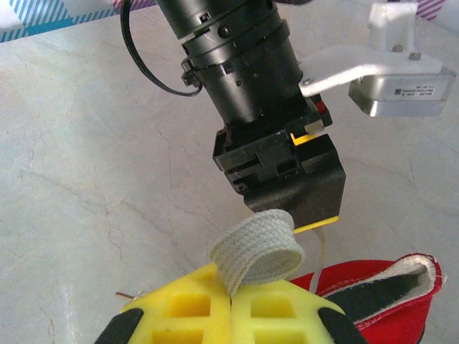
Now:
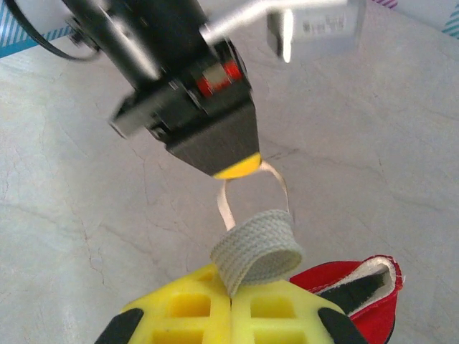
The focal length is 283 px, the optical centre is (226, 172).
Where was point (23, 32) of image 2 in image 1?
[59, 12]
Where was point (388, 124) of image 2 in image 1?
[421, 132]
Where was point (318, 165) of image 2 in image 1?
[347, 166]
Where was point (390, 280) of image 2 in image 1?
[428, 280]
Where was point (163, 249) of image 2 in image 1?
[184, 231]
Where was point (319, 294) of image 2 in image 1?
[351, 287]
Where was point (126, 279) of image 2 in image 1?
[144, 257]
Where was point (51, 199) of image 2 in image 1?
[75, 172]
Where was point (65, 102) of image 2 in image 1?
[95, 81]
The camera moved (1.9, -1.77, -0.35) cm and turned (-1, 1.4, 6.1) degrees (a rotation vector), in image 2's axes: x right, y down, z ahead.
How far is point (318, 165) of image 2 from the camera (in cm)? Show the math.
Same point in image 1: (347, 166)
Lens distortion: small
Without the rotation = (347, 166) rotated by (1, -1.4, -6.1) degrees = (337, 149)
Disparity in x = 337 - 318 = 19 px
Pixels from centre = 337 - 226 = 111 px
Depth = (focal length · move right - pixels from centre · move ahead) / disparity = (283 · 1.9 - 111 · (-0.35)) / 19 = (537.7 - (-38.85)) / 19 = 576.55 / 19 = 30.3 cm
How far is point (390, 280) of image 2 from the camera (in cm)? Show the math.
Same point in image 1: (428, 280)
Lens distortion: small
Without the rotation = (428, 280) rotated by (1, -1.4, -6.1) degrees = (426, 251)
Disparity in x = 426 - 390 = 36 px
Pixels from centre = 426 - 226 = 200 px
Depth = (focal length · move right - pixels from centre · move ahead) / disparity = (283 · 1.9 - 200 · (-0.35)) / 36 = (537.7 - (-70)) / 36 = 607.7 / 36 = 16.9 cm
